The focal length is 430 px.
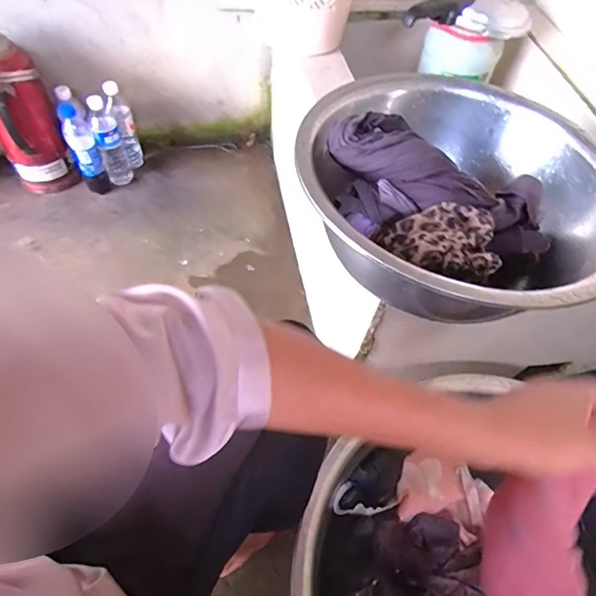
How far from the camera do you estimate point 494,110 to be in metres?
0.677

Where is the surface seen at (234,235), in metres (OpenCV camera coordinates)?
(-0.163, -0.154, 1.112)

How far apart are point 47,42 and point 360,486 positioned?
45.77 inches

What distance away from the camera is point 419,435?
11.52 inches

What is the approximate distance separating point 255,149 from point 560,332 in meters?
0.965

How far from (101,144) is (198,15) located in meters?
0.397

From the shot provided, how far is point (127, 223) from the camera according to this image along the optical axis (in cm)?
113.7

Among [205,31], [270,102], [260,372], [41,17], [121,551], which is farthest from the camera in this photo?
[270,102]

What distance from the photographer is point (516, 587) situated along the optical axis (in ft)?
0.930

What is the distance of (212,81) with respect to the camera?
1.252 metres

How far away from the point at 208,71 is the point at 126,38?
0.217m

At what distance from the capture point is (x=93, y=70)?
111.2 centimetres

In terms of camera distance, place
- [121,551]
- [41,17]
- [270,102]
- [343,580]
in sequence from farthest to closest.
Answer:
[270,102]
[41,17]
[343,580]
[121,551]

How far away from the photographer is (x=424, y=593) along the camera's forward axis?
1.923 ft

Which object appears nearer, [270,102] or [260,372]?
[260,372]

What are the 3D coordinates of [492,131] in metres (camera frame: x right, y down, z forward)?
(0.296, -0.251, 0.693)

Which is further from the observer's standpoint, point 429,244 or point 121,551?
point 429,244

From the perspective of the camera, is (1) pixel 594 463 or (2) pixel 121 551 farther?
(2) pixel 121 551

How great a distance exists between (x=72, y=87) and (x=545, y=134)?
3.490 ft

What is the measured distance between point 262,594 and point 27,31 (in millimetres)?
1246

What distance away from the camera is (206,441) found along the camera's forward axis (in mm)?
284

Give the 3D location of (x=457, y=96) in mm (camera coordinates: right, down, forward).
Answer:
(235, -296, 675)

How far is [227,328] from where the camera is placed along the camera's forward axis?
0.290m
